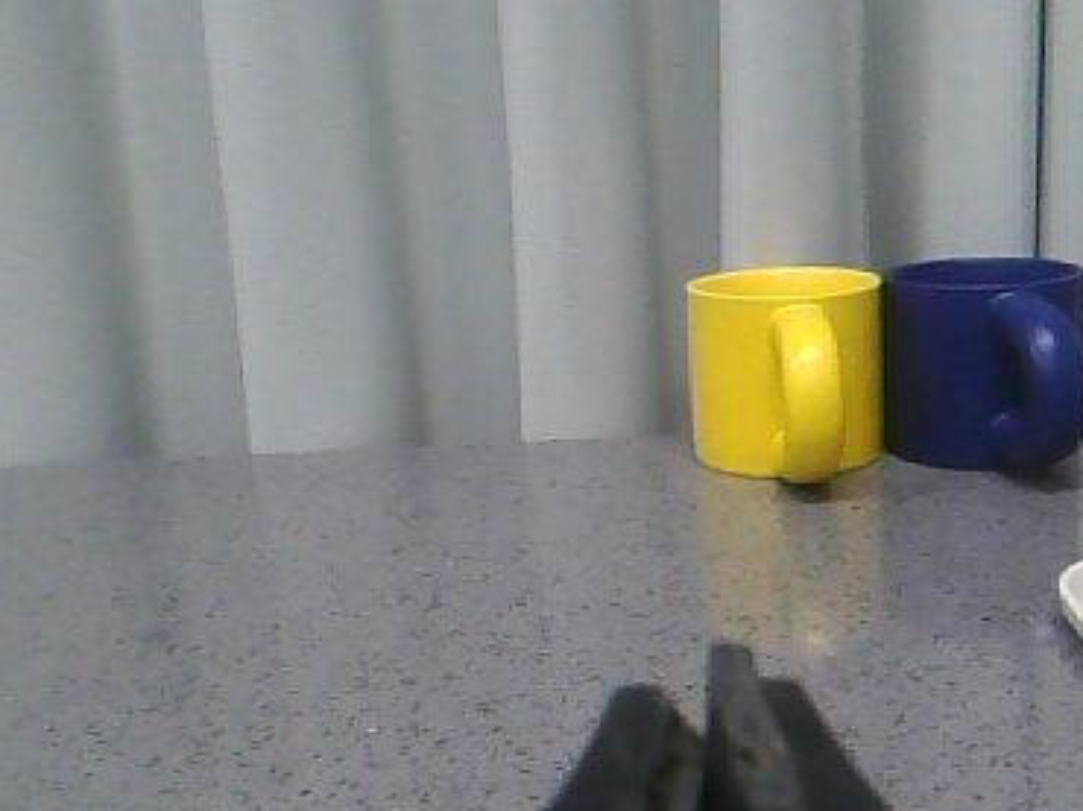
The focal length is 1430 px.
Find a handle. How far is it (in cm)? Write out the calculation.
Pixel: (809, 443)
Opposite edges: (806, 305), (810, 481)
Apparent size = √((810 - 806)² + (481 - 305)²) = 176 px
True size ≈ 7.4 cm
Depth = focal length · true size / apparent size = 1430 · 7.4 / 176 = 60.1 cm
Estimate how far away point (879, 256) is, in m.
0.72
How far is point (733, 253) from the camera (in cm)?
69.5
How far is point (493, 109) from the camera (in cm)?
69.8
